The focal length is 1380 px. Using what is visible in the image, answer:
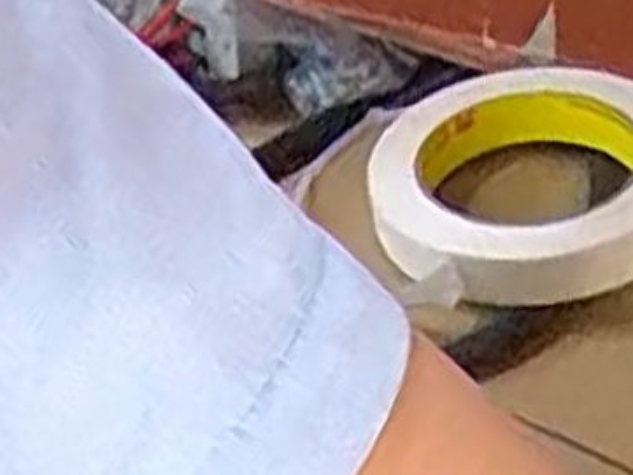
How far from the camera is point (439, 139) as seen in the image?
516 millimetres

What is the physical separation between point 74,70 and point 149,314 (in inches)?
1.51

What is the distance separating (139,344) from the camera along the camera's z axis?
216mm

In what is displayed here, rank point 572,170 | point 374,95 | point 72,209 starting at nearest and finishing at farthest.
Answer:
point 72,209
point 572,170
point 374,95

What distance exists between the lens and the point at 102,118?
21.9cm

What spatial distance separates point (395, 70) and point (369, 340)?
13.09 inches

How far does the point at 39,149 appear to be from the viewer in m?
0.212

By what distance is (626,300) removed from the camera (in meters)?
0.467

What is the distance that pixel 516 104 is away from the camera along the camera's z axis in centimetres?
51.6

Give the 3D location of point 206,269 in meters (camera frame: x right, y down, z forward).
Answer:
(-0.017, 0.005, 0.222)

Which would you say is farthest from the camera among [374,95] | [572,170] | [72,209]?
[374,95]

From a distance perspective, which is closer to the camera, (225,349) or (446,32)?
(225,349)

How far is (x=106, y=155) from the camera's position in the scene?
217 mm

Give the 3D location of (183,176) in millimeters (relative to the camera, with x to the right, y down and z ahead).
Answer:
(-21, -10, 226)

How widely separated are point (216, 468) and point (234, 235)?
0.037 metres

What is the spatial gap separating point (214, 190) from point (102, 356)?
0.111 feet

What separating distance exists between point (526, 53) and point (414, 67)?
2.03 inches

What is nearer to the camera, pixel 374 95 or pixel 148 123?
pixel 148 123

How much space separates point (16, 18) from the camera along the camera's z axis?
0.213m

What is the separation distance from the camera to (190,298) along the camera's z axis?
220mm

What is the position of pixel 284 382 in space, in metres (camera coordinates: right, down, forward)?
(-0.005, 0.024, 0.227)
